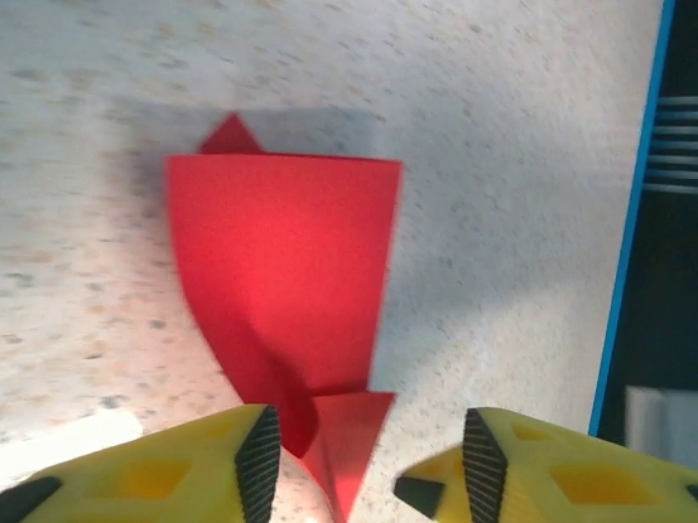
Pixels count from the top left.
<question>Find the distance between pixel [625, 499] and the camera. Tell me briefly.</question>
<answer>Close to 6.6 cm.</answer>
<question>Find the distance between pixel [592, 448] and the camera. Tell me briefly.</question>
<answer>Close to 7.1 cm.</answer>
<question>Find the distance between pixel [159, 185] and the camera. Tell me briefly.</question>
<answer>Close to 14.9 cm.</answer>
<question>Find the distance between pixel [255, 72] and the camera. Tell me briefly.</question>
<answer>Close to 16.5 cm.</answer>
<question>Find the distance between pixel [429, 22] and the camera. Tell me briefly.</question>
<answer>Close to 22.9 cm.</answer>
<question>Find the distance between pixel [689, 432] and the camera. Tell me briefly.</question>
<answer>Close to 12.4 cm.</answer>
